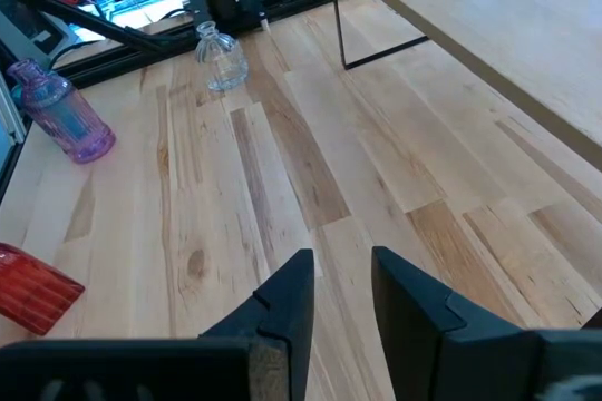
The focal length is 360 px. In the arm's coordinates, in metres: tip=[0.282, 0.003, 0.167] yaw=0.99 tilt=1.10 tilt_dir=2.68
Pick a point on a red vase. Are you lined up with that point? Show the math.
Red vase: pixel (10, 282)
Spot straight below the gripper: below the picture
Gap right in the picture ~ -0.289 m
Gap up in the picture ~ 0.085 m
Picture right, in the arm's axes = (cos(yaw), sin(yaw)) = (cos(0.99), sin(0.99)) = (0.549, 0.836)
Picture up, in the arm's axes = (-sin(yaw), cos(yaw)) = (-0.836, 0.549)
Move = gap right * picture right + gap up * picture up = -0.289 * (0.549, 0.836) + 0.085 * (-0.836, 0.549) = (-0.230, -0.195) m
Goal = tip + move = (0.282, 0.003) + (-0.230, -0.195) = (0.052, -0.192) m
Length of the move = sqrt((-0.230)**2 + (-0.195)**2) = 0.302 m
Lined up (within 0.02 m)? 0.302 >= 0.02, so no
